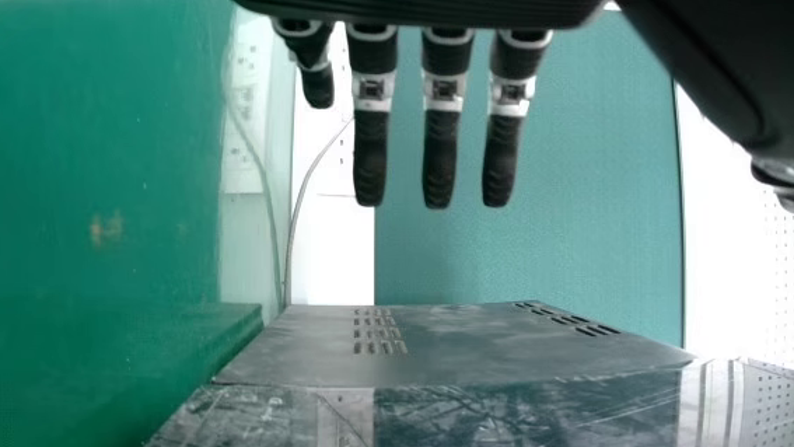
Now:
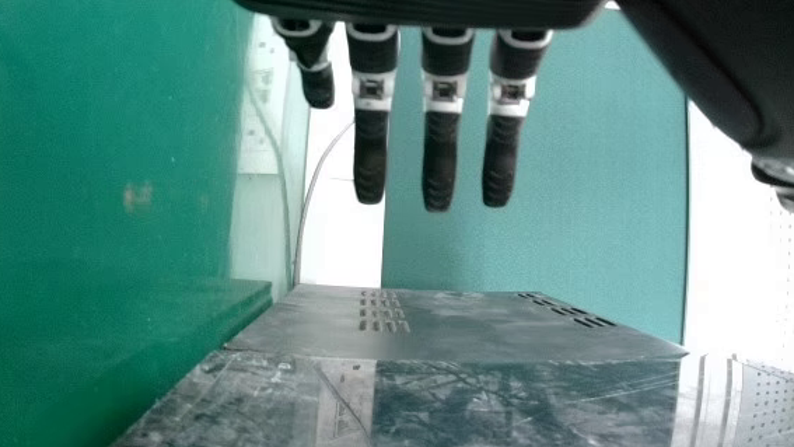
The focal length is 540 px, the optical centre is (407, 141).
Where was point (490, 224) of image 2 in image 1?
[483, 233]
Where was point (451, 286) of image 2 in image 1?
[446, 299]
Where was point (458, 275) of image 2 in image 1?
[453, 287]
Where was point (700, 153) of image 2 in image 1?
[692, 151]
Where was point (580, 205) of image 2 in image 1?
[573, 209]
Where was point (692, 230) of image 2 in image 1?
[688, 228]
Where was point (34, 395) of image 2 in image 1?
out of view
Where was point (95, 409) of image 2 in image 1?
out of view
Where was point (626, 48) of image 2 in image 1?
[612, 47]
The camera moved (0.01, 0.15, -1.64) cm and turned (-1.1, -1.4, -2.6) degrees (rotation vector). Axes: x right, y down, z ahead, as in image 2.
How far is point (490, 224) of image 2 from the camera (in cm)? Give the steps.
In image 1: (483, 233)
Lens distortion: small
With the camera's turn undone = (483, 233) rotated by (1.1, 1.4, 2.6) degrees = (492, 226)
Disparity in x = 492 - 490 = 2 px, too small to triangulate
Depth by eye ≈ 76.7 cm
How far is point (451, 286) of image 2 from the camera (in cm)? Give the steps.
In image 1: (446, 299)
Lens distortion: small
With the camera's turn undone = (446, 299) rotated by (1.1, 1.4, 2.6) degrees = (452, 290)
Disparity in y = 290 - 286 = 4 px, too small to triangulate
Depth by eye ≈ 74.9 cm
